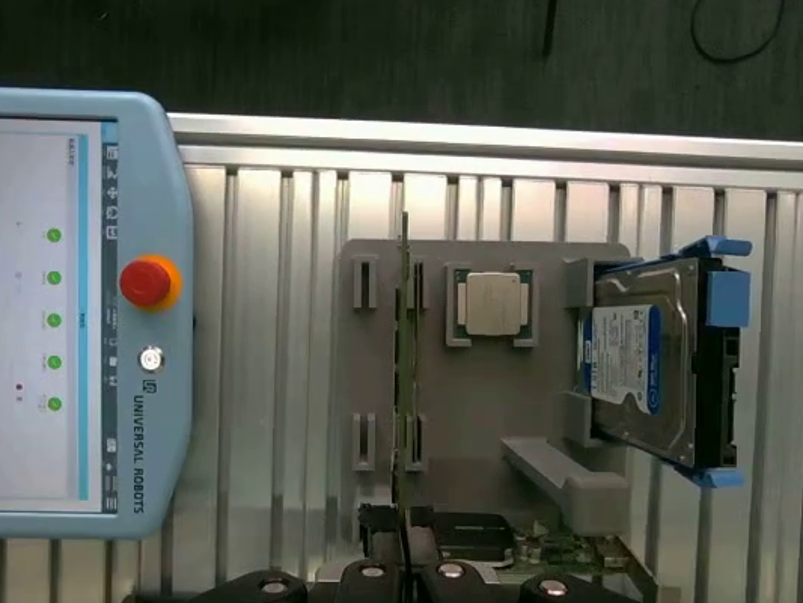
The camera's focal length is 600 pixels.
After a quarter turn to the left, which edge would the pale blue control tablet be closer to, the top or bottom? Bottom
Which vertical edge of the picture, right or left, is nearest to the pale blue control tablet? Left
